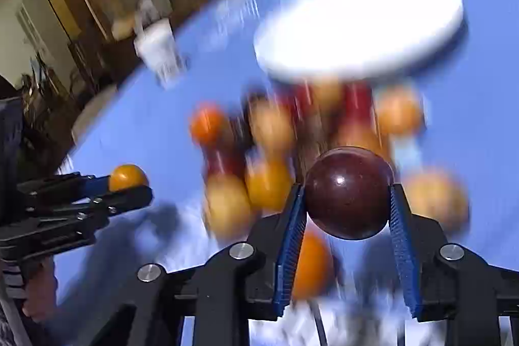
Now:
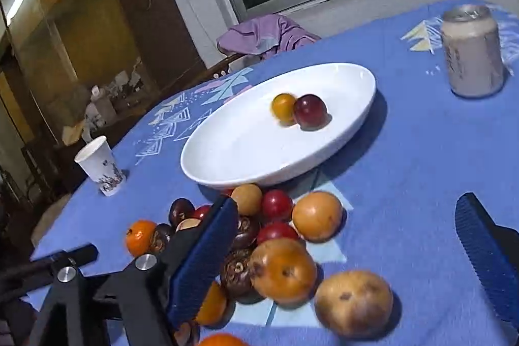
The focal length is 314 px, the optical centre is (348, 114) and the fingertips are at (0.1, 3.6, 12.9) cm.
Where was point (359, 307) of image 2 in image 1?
[440, 206]
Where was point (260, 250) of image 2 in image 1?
[339, 135]
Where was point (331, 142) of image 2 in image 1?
[414, 49]
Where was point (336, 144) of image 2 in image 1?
[419, 52]
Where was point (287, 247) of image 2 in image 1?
[367, 137]
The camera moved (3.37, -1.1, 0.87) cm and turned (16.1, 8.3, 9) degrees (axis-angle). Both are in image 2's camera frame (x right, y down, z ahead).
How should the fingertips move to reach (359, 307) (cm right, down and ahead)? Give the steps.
Match in image 1: (440, 206)
Lens distortion: too large to triangulate
Estimated depth ≈ 14.2 cm
Right of the camera ≈ 0.6 cm
Down from the camera ≈ 10.2 cm
Offset = (right, down, depth) − fingertips = (0.6, 10.2, 14.2) − (0.1, 3.6, 12.9) = (0.5, 6.6, 1.3) cm
Between the fingers? no
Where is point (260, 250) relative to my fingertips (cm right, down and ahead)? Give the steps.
Match in image 1: (339, 135)
Lens distortion: too large to triangulate
Estimated depth ≈ 18.2 cm
Right of the camera ≈ -5.7 cm
Down from the camera ≈ 8.7 cm
Offset = (right, down, depth) − fingertips = (-5.7, 8.7, 18.2) − (0.1, 3.6, 12.9) = (-5.8, 5.1, 5.3) cm
Between the fingers? no
